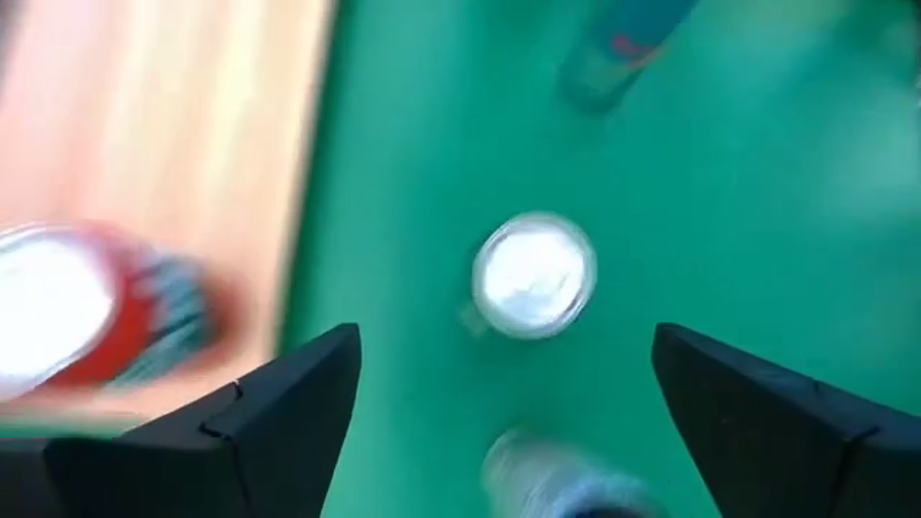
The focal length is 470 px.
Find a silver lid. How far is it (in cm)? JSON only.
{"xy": [55, 282], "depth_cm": 15.4}
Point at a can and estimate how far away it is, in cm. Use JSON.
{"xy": [91, 311], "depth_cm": 15.6}
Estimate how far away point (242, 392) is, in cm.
7.1
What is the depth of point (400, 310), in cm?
34.4
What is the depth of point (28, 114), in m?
0.283
